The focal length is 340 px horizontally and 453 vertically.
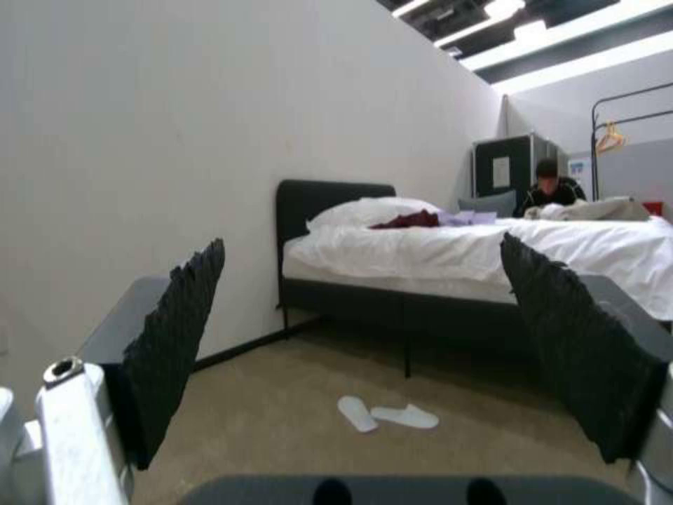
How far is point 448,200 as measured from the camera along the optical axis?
4.32 meters

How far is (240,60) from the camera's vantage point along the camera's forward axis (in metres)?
2.13

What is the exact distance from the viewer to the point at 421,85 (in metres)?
3.77

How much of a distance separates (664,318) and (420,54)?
328.0 cm

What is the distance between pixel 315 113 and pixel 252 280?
107.9 centimetres

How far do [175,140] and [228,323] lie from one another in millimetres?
855

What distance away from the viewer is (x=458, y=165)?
4.53 meters

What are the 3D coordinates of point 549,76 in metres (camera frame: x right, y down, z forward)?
(3.391, -2.124, 5.391)

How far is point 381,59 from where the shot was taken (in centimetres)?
321.9

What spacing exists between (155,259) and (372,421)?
1.27 meters

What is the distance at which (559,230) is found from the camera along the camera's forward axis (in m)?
1.29

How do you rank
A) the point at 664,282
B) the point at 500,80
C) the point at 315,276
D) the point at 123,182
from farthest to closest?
1. the point at 500,80
2. the point at 315,276
3. the point at 123,182
4. the point at 664,282

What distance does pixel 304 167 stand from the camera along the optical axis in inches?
99.55

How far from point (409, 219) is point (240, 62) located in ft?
4.21

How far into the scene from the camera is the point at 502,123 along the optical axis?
5.81 m

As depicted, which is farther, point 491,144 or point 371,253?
point 491,144

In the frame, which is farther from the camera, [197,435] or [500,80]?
[500,80]

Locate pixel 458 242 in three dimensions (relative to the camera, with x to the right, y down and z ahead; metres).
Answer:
(0.538, -0.038, 1.510)

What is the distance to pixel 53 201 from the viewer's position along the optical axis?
4.834 feet

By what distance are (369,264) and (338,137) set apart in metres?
1.24

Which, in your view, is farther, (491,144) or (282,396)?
(491,144)

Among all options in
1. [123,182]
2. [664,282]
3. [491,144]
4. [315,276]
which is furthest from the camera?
[491,144]

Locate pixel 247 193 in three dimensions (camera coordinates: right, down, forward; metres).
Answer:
(-0.577, -0.288, 2.178)
